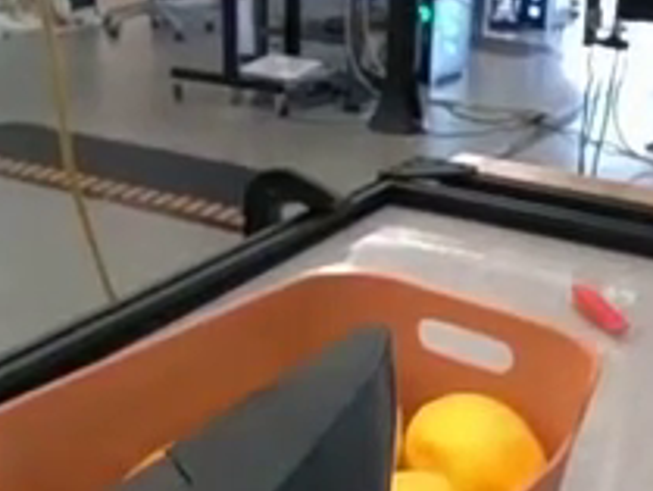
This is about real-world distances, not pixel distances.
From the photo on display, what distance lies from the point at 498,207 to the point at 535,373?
0.363 meters

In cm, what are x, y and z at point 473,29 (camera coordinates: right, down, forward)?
(79.4, -115.4, 533.4)

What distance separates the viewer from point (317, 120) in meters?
4.572

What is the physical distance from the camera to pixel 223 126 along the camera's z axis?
14.523ft

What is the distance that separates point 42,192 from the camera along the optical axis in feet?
11.733

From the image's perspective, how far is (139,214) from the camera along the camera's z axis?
339.0cm

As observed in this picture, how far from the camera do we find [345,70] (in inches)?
195.57

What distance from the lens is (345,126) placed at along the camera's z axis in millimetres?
4455

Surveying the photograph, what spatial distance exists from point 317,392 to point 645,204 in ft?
2.383

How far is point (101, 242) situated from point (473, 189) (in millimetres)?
2443

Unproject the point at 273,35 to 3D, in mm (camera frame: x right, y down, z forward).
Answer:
(-251, -1086, 5329)

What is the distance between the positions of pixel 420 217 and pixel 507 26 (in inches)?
192.05

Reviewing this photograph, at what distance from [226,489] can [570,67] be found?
5391 mm

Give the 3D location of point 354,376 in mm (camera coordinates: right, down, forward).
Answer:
(3, 12, 92)

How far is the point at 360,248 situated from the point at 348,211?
0.151 feet

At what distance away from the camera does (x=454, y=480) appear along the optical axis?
1.227 feet

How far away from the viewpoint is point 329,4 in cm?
526.9

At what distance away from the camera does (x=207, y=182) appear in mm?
3711
